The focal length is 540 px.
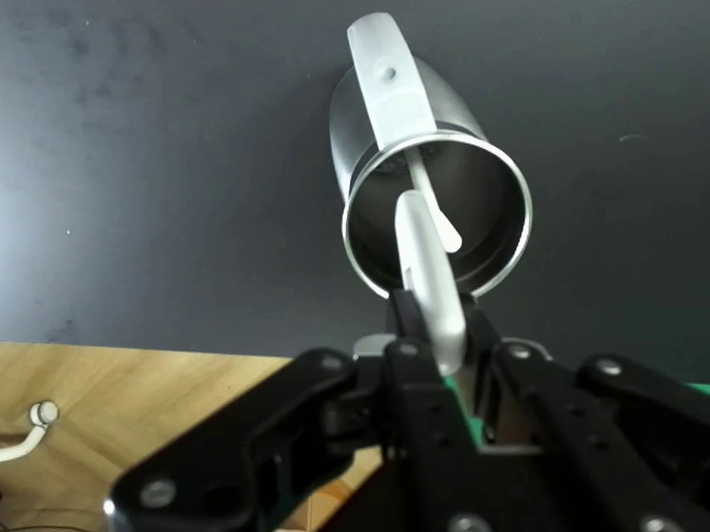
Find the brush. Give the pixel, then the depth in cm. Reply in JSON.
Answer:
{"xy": [424, 250], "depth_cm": 16.6}

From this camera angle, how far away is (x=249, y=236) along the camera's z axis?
1.619 ft

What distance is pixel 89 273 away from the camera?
19.88 inches

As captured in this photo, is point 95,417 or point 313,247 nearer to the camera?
point 313,247

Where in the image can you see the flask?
(349, 125)

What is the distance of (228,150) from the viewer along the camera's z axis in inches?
17.95

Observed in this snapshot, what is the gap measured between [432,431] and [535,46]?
1.352ft

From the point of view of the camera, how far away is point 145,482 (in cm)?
8.3

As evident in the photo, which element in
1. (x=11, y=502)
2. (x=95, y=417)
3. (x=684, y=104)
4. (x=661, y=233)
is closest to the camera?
(x=684, y=104)

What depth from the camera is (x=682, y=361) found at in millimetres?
584

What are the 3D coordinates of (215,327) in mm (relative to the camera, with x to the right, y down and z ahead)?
(-140, 62, 539)

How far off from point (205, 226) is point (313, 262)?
0.339ft

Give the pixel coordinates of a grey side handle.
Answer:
[389, 92]

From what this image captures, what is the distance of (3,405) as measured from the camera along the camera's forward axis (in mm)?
1522

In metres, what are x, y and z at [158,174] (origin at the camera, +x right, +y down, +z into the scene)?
(-0.169, -0.079, 0.462)

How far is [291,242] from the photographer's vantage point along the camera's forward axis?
0.499 meters

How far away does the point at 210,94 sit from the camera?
0.433 meters

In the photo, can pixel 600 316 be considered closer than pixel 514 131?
No

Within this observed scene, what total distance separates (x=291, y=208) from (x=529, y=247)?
224 mm

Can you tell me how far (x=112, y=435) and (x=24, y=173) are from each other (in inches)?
53.35
